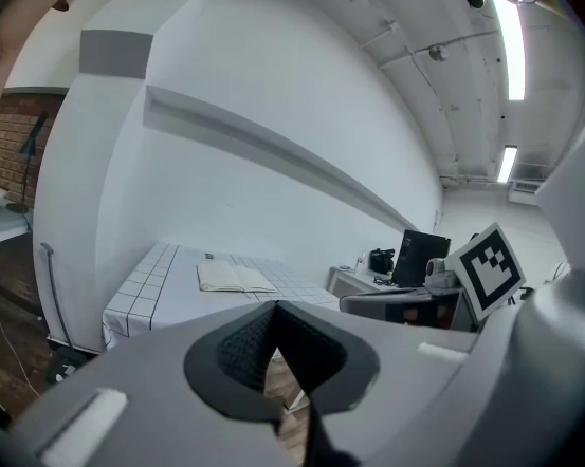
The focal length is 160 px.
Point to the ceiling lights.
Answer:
(508, 22)

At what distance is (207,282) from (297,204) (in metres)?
0.786

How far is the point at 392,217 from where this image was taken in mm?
1987

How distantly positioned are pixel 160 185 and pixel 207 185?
0.248 meters

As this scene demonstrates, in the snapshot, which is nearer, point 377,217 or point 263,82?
point 263,82

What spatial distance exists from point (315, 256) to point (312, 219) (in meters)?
0.314

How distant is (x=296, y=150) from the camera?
92.0 cm

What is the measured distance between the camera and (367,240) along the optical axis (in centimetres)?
170.5

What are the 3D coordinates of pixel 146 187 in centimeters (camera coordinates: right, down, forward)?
(-71.9, -22.4, 58.9)

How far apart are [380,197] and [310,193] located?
2.583 ft

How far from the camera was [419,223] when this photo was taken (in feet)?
7.940

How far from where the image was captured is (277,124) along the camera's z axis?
0.747 m

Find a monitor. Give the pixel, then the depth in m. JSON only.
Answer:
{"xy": [420, 257], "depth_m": 1.149}

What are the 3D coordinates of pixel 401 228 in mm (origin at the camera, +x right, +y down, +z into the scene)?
(1691, -61, 2244)

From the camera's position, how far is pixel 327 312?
9.2cm

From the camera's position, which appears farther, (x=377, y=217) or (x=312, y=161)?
(x=377, y=217)

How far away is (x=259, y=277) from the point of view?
67.6 cm

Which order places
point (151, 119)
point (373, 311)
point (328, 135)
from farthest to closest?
point (328, 135)
point (151, 119)
point (373, 311)

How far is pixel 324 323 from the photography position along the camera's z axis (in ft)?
0.257
